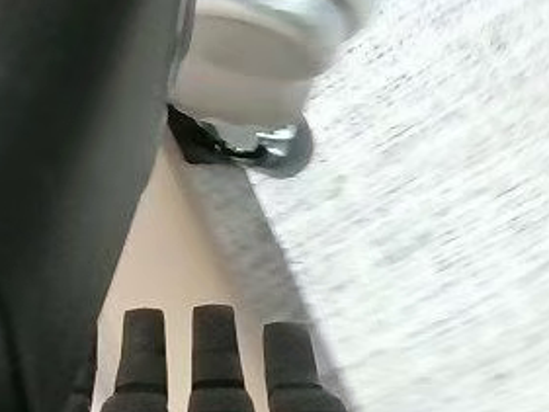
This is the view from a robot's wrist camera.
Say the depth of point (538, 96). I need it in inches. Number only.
24.3
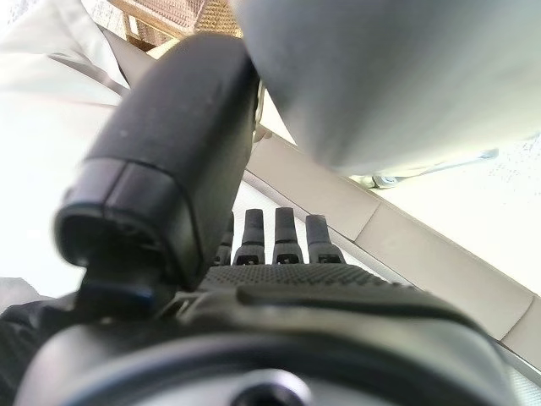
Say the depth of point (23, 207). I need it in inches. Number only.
12.8
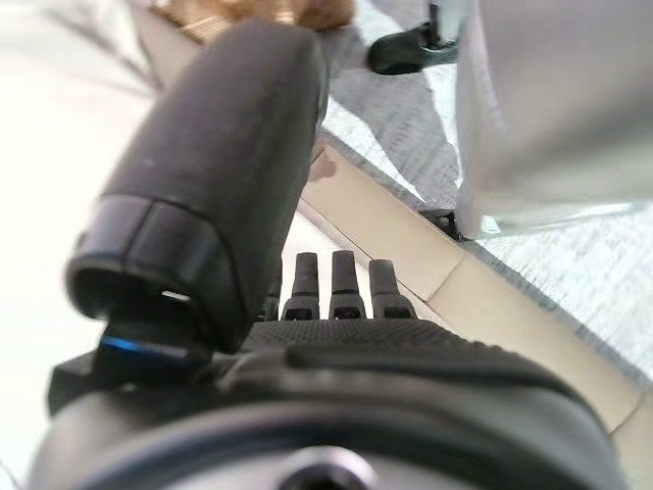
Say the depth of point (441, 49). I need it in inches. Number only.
21.1
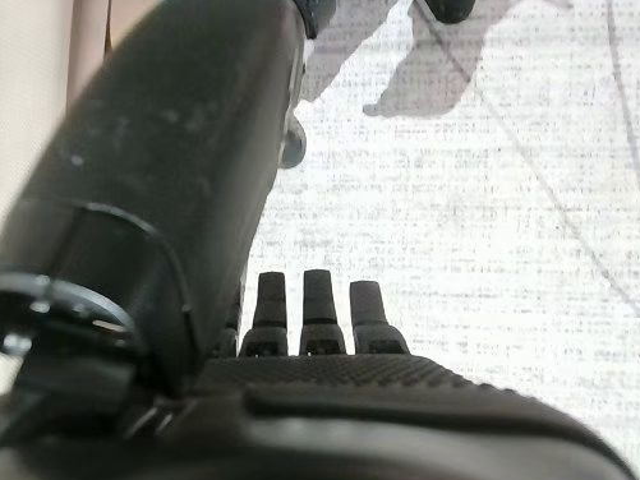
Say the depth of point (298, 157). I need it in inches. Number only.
24.5
